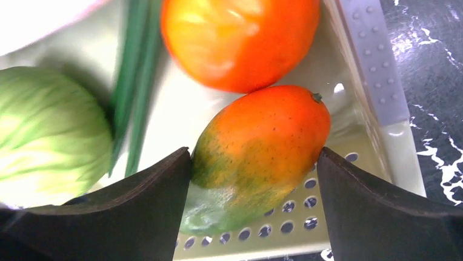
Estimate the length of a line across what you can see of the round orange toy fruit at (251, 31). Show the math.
Real span: about 7.5 cm
Edge pixels: (162, 31), (314, 31)
Span in pixels = 314 - 162 = 152 px
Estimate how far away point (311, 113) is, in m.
0.134
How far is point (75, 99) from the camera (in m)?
0.181
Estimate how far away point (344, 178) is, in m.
0.102
